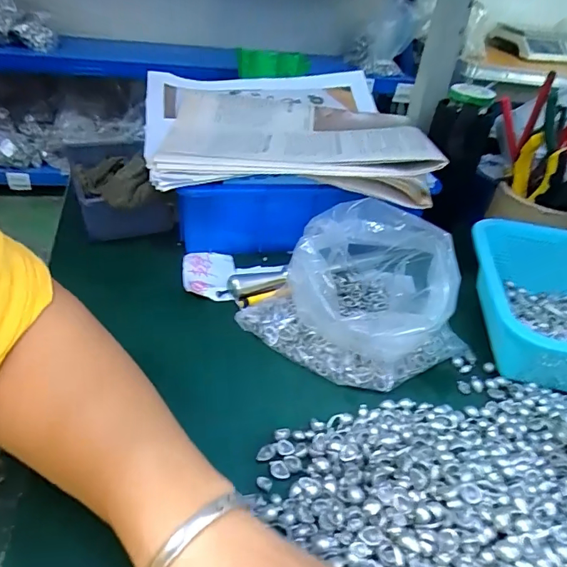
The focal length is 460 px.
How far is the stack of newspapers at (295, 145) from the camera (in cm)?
52.5
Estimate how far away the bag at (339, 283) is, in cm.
38.9
